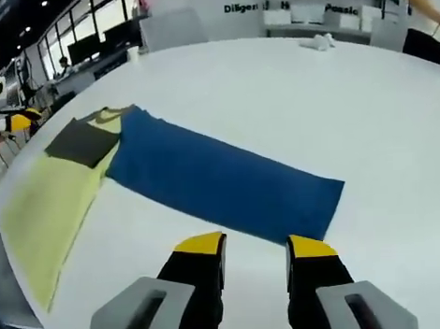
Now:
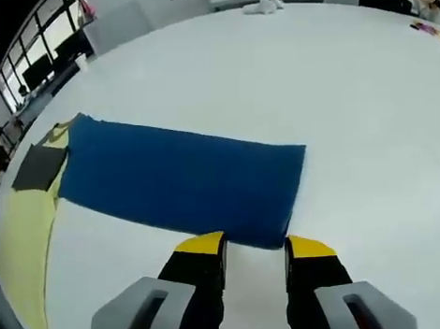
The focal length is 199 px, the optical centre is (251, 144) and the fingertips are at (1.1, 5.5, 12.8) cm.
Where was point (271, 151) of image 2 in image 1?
[312, 180]
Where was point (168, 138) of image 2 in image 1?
[220, 149]
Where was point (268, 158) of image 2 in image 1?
[308, 185]
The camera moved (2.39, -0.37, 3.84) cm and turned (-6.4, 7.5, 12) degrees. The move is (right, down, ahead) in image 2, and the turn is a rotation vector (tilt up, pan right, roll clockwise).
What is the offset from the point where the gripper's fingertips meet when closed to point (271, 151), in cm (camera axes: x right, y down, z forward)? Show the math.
Same point in image 1: (312, 180)
Lens distortion: too large to triangulate
Depth: about 17.2 cm
Right of the camera = (x - centre x) * depth / focal length = (271 - 251) * 17.2 / 199 = 1.7 cm
Down from the camera = (y - centre y) * depth / focal length = (151 - 144) * 17.2 / 199 = 0.6 cm
Offset = (right, down, depth) - fingertips = (1.7, 0.6, 17.2) - (1.1, 5.5, 12.8) = (0.6, -4.9, 4.4) cm
Between the fingers? no
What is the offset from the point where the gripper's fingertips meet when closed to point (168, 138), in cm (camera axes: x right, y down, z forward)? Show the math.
Same point in image 1: (220, 149)
Lens distortion: too large to triangulate
Depth: about 20.4 cm
Right of the camera: about -9.1 cm
Down from the camera: about -0.7 cm
Offset = (right, down, depth) - fingertips = (-9.1, -0.7, 20.4) - (1.1, 5.5, 12.8) = (-10.2, -6.2, 7.6) cm
Between the fingers? no
